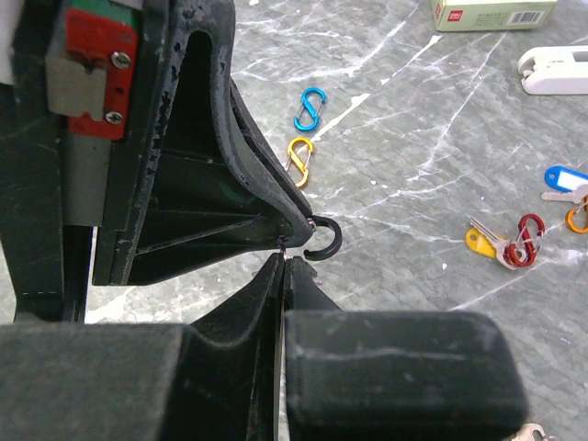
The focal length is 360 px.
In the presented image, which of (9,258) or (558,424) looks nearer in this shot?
(9,258)

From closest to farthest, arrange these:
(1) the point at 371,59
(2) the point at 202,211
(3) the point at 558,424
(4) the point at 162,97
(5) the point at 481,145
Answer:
1. (4) the point at 162,97
2. (2) the point at 202,211
3. (3) the point at 558,424
4. (5) the point at 481,145
5. (1) the point at 371,59

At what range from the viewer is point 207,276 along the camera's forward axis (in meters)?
0.293

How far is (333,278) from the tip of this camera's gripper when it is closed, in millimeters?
150

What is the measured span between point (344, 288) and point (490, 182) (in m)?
0.167

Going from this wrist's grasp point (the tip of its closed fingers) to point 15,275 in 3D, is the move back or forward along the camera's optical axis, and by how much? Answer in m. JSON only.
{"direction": "back", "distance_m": 0.067}

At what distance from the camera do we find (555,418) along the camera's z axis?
0.256 meters

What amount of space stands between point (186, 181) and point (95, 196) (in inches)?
1.46

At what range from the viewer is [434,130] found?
34.5 cm

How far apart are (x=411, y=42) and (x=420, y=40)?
1.1 cm

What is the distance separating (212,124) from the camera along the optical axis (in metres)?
0.086

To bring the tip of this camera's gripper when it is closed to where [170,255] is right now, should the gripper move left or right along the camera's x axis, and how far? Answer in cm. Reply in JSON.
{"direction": "left", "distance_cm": 4.4}

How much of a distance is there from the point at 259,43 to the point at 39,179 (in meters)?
0.370

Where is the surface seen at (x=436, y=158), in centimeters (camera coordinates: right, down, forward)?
(12.6, -5.5, 33.4)

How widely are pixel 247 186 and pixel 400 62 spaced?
1.096ft

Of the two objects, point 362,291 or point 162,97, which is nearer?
point 162,97

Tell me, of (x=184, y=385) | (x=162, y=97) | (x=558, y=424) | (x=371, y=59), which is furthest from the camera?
(x=371, y=59)

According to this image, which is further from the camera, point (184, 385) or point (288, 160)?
point (288, 160)

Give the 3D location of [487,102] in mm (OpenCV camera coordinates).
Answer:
(186, -115, 358)

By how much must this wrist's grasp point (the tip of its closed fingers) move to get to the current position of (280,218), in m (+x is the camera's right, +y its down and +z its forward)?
(-0.005, -0.017, -0.008)

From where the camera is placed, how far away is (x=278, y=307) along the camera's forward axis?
0.313 feet

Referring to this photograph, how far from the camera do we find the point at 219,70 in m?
0.065

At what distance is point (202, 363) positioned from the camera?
40mm

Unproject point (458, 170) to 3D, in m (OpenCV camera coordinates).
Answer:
(0.145, -0.043, 0.329)

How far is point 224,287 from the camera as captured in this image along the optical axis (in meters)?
0.290

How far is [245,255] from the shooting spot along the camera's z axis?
11.79 inches
